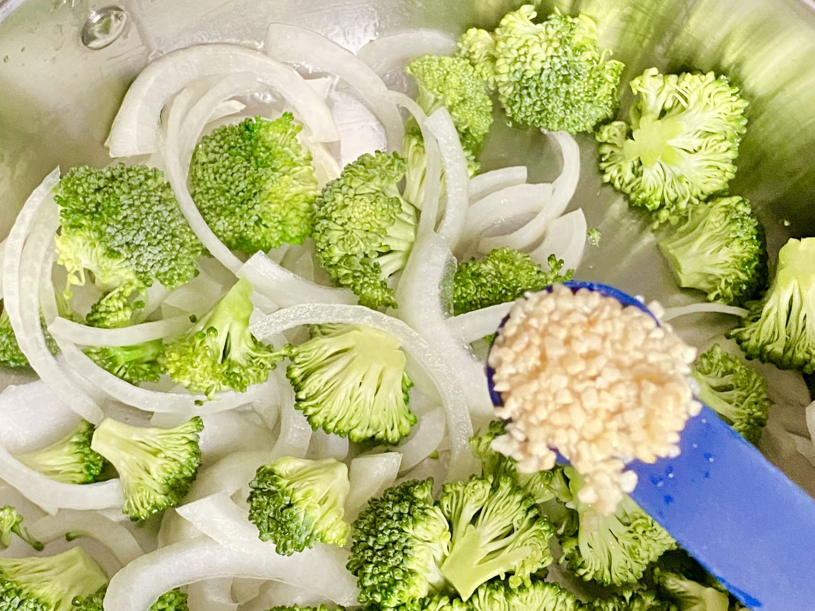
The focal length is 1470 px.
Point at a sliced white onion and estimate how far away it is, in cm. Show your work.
Position in the image: (219, 563)
Edge pixels: (105, 591), (344, 563)
Span in pixels = √((344 − 105)² + (591 − 563)²) = 241 px
Physical span ≈ 5.9 cm
Distance from the camera = focal length × physical span ÷ span in pixels = 1470 × 5.9 ÷ 241 = 36.0 cm
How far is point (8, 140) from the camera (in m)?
0.379
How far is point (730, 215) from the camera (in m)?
0.395
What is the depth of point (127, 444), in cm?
37.2
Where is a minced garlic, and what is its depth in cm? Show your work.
Position in the image: (591, 388)
Edge pixels: (516, 303), (653, 459)
Span in pixels = √((653 − 516)² + (459 − 303)²) = 208 px
Physical span ≈ 4.3 cm
Distance from the camera = focal length × physical span ÷ span in pixels = 1470 × 4.3 ÷ 208 = 30.4 cm
